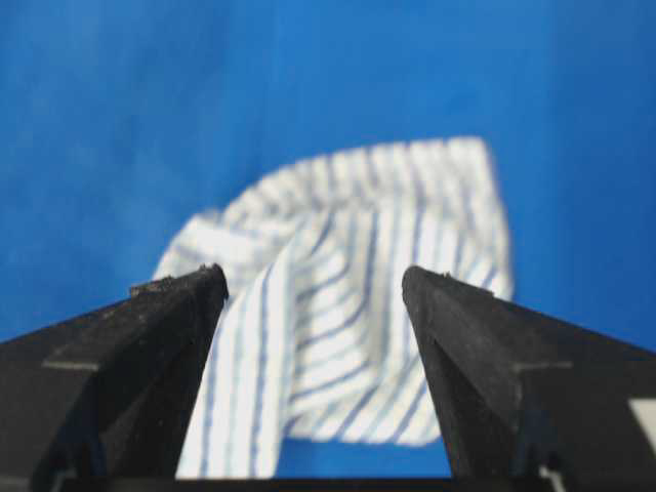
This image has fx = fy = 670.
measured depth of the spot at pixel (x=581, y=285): 43.5 cm
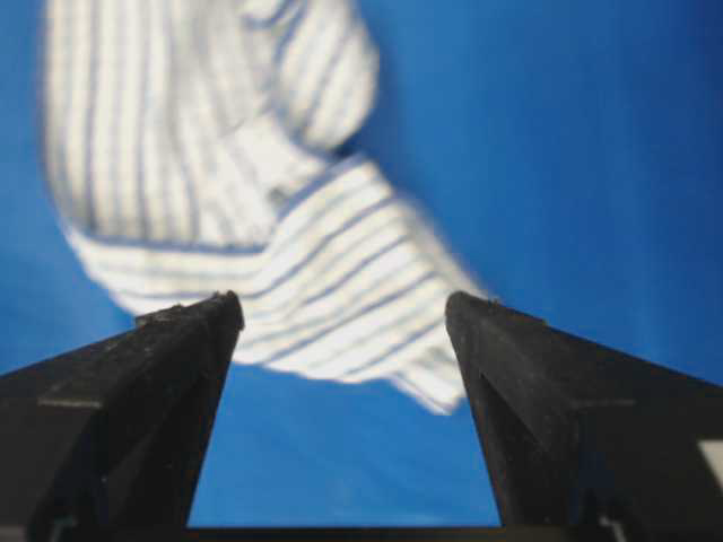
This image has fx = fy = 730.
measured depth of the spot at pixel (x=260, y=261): 39.4 cm
